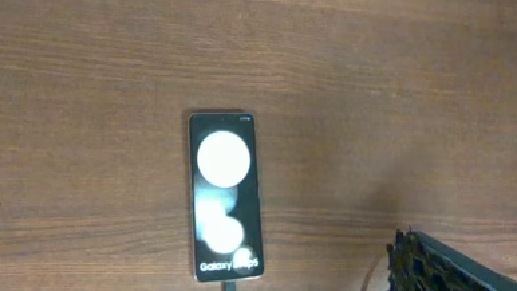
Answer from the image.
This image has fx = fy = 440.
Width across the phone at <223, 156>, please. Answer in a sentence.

Side to side, the width of the phone at <223, 156> is about 0.07 metres.

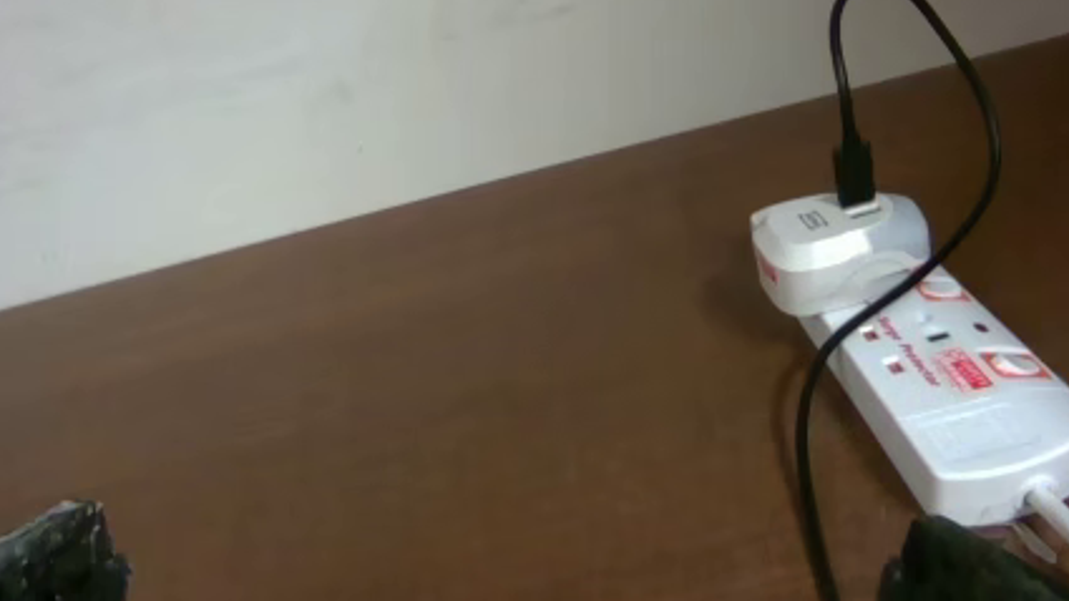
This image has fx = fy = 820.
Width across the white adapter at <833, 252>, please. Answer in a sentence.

Side to side, the width of the white adapter at <833, 252> is about 0.07 metres.

